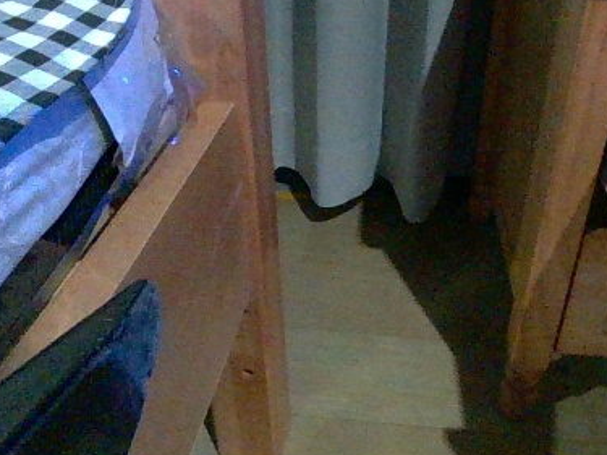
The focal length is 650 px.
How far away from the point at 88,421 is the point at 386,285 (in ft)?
2.567

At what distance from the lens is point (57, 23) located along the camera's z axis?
0.293m

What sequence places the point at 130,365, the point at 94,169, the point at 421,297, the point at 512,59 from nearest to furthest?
the point at 130,365 → the point at 94,169 → the point at 512,59 → the point at 421,297

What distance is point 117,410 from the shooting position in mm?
93

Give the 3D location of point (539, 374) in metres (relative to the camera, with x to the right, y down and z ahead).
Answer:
(0.228, 0.142, 0.620)

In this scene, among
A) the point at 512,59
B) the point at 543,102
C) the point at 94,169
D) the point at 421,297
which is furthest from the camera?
the point at 421,297

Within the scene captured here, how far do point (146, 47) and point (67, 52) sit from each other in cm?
6.6

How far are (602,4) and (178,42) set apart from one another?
270 mm

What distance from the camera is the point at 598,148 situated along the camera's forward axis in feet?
1.490

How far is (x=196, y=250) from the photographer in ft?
1.193

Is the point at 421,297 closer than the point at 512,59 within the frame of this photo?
No

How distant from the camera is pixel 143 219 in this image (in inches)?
12.17

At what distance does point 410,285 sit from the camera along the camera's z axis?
0.851m

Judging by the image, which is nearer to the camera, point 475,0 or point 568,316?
point 568,316

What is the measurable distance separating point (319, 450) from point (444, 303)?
25.8 centimetres

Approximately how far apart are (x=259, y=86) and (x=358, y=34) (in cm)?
38.0

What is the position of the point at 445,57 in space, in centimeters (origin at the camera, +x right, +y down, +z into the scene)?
(18.4, -21.9, 80.8)

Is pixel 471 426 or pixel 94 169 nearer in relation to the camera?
pixel 94 169

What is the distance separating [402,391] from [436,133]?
0.361 meters

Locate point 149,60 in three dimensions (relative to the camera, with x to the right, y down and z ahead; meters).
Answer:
(-0.081, -0.088, 0.341)

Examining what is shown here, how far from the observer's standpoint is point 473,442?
0.663 metres

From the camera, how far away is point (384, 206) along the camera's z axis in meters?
1.010

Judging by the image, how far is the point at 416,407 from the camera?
2.303 ft
